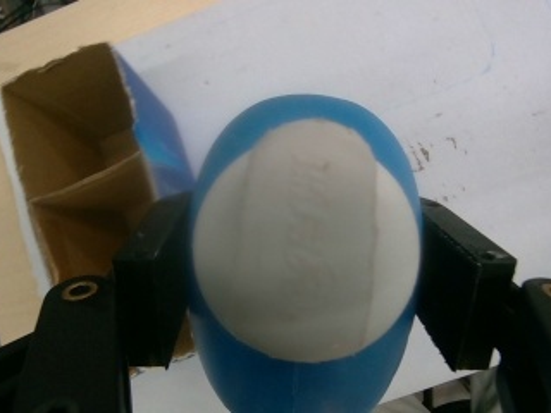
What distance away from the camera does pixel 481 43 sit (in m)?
0.435

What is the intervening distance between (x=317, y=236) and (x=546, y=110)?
474mm

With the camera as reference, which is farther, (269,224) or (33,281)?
(33,281)

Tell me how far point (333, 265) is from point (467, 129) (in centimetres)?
42.3

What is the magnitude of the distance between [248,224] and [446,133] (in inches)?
16.45

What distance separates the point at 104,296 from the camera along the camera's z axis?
0.224 ft

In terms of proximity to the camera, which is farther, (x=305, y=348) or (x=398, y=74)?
(x=398, y=74)

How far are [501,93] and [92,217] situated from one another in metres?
0.458

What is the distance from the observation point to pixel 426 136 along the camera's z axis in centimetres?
42.8

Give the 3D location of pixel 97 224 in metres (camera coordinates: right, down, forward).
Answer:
(-0.176, 0.018, 0.360)

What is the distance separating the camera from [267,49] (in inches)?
17.58

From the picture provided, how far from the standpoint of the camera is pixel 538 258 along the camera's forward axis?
0.413 metres

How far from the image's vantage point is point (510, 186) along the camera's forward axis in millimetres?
420

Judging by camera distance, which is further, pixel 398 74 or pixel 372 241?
pixel 398 74

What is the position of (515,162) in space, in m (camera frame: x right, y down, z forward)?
(0.263, -0.048, 0.422)

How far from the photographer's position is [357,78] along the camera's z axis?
438 millimetres

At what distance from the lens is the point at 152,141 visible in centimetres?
30.6

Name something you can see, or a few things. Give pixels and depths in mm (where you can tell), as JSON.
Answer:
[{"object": "blue bottle", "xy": [303, 258], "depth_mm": 68}, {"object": "box", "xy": [76, 184]}]
